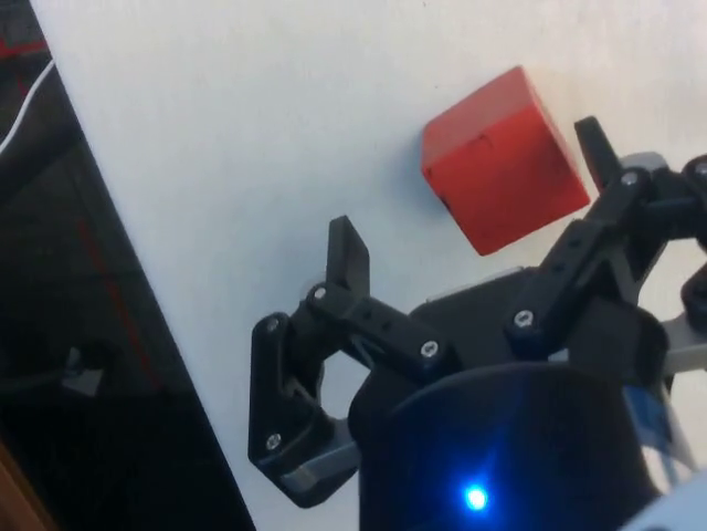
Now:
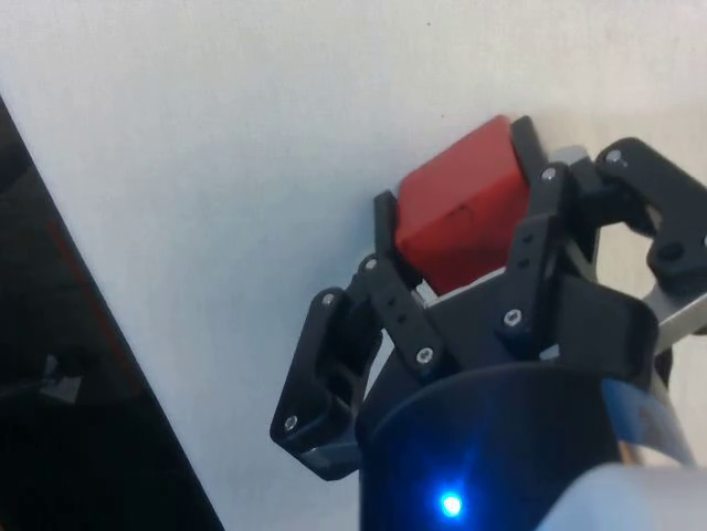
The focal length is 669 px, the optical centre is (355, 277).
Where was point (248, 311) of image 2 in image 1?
[262, 263]
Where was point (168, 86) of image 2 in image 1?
[202, 55]
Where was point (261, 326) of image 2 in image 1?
[273, 278]
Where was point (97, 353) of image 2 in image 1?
[119, 347]
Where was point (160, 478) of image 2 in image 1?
[174, 471]
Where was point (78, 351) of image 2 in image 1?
[102, 344]
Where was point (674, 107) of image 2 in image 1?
[638, 83]
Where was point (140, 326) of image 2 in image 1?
[167, 275]
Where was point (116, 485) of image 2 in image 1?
[131, 476]
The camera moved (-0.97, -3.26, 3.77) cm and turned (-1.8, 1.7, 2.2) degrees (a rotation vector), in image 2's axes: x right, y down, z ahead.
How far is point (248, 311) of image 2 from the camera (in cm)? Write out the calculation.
Match in image 1: (262, 263)
Lens distortion: small
With the camera's turn undone = (262, 263) rotated by (1.8, -1.7, -2.2) degrees = (241, 246)
Disparity in y = 246 - 311 = -65 px
Pixels from centre = 246 - 277 = -31 px
Depth = (focal length × move down - pixels from centre × move ahead) / disparity = (669 × (-3.26) - (-31) × 3.77) / (-65) = (-2180.94 - (-116.87)) / (-65) = -2064.07 / (-65) = 31.8 cm
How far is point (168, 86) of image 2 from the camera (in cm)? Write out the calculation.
Match in image 1: (202, 55)
Lens distortion: small
With the camera's turn undone = (202, 55) rotated by (1.8, -1.7, -2.2) degrees = (170, 36)
Disparity in y = 36 - 86 = -50 px
Pixels from centre = 36 - 277 = -241 px
Depth = (focal length × move down - pixels from centre × move ahead) / disparity = (669 × (-3.26) - (-241) × 3.77) / (-50) = (-2180.94 - (-908.57)) / (-50) = -1272.37 / (-50) = 25.4 cm
